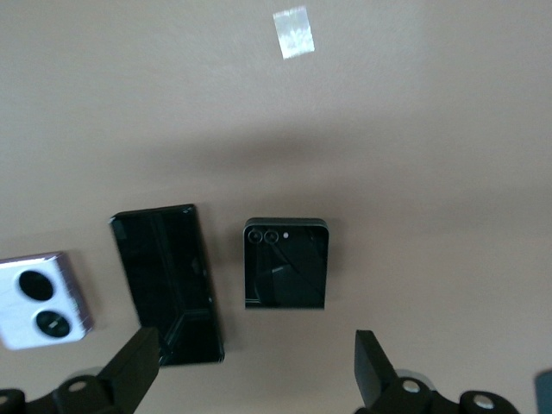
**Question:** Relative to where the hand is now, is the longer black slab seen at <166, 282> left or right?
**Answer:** left

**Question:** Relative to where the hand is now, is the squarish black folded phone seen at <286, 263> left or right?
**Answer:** right

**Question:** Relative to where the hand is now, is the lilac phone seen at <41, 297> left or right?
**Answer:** left

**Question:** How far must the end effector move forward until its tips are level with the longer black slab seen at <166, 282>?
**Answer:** 0.13 m

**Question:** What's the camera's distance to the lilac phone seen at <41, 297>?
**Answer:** 0.29 m

